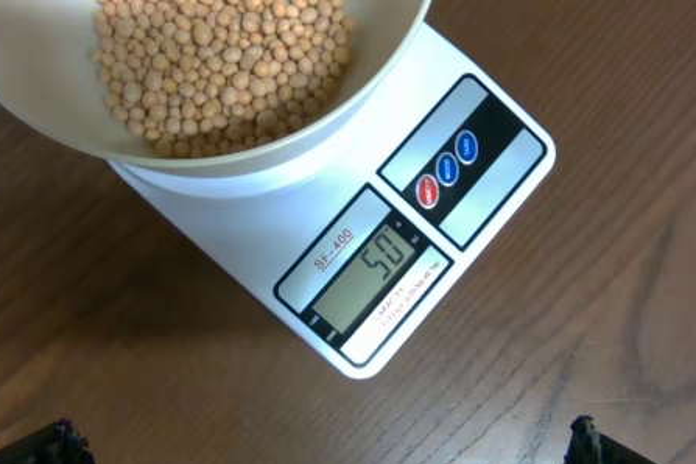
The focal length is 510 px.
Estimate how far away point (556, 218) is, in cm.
25.8
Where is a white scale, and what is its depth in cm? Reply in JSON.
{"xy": [349, 248], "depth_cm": 23.7}
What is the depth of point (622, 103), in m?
0.265
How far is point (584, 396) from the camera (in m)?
0.249
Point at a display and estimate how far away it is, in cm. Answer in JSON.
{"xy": [383, 257], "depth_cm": 23.8}
